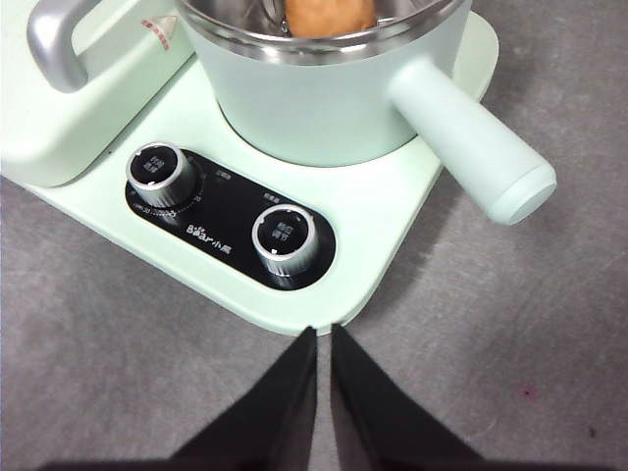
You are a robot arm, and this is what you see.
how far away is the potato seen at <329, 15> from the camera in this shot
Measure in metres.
It's about 0.230 metres away.

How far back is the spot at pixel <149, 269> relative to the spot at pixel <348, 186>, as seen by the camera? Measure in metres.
Something like 0.049 metres.

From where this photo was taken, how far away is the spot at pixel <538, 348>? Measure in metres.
It's roughly 0.265 metres from the lens.

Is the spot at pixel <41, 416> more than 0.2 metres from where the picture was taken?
yes

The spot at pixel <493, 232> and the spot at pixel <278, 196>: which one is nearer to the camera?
The spot at pixel <278, 196> is nearer.

